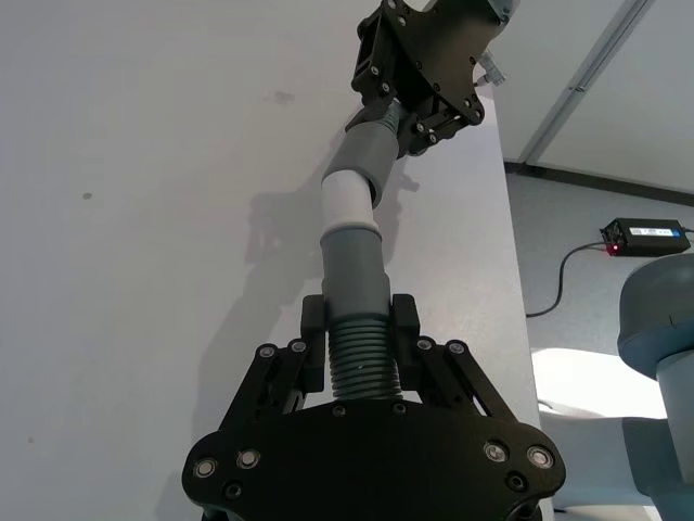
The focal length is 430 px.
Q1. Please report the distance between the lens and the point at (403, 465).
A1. Somewhere near 4.2 in.

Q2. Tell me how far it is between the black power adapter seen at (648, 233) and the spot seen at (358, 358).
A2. Best guess: 61.1 in.

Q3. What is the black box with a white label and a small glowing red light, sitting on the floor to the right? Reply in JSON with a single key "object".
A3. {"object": "power adapter"}

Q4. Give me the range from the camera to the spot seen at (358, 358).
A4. Roughly 6.2 in from the viewpoint.

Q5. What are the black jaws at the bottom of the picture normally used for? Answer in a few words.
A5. Gripping and holding objects

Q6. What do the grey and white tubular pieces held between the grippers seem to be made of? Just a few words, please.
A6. Plastic

